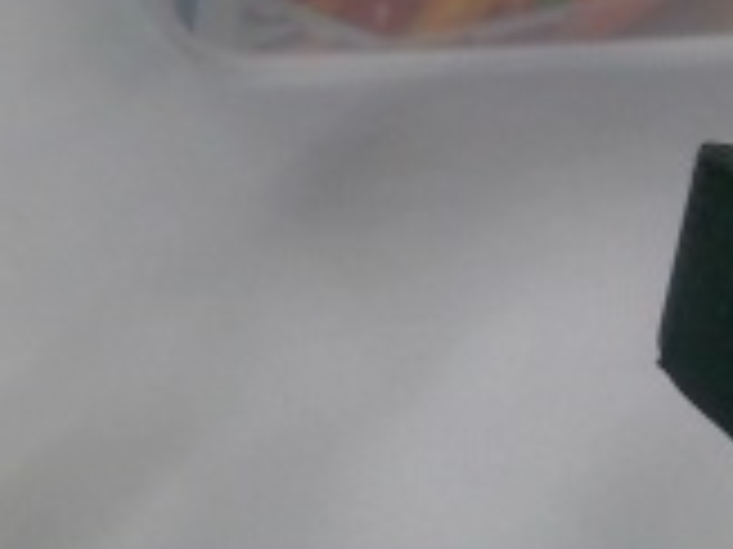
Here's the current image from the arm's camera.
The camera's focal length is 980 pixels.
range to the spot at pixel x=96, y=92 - 17 cm.
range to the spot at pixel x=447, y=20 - 18 cm.
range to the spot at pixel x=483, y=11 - 18 cm.
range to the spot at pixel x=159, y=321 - 16 cm.
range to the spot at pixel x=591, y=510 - 17 cm.
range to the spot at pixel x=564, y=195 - 19 cm.
